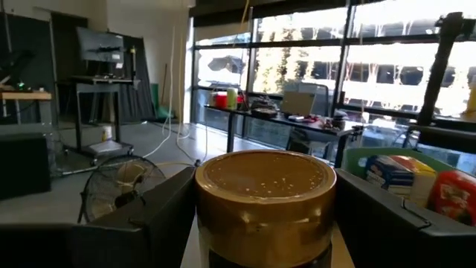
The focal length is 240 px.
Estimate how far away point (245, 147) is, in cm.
383.1
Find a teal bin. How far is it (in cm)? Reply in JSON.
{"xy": [355, 155], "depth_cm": 48.2}
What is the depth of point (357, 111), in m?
3.152
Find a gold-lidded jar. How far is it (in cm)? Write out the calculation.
Position in the image: (266, 190)
Endpoints: (197, 209), (332, 209)
Apparent span = 332 - 197 = 135 px
True span ≈ 4.8 cm
Distance = focal length × true span / apparent span = 240 × 4.8 / 135 = 8.5 cm
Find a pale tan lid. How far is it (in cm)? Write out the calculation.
Position in the image: (271, 176)
Endpoints: (195, 176), (335, 176)
Apparent span = 335 - 195 = 140 px
True span ≈ 5.3 cm
Distance = focal length × true span / apparent span = 240 × 5.3 / 140 = 9.1 cm
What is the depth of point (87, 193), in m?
1.490
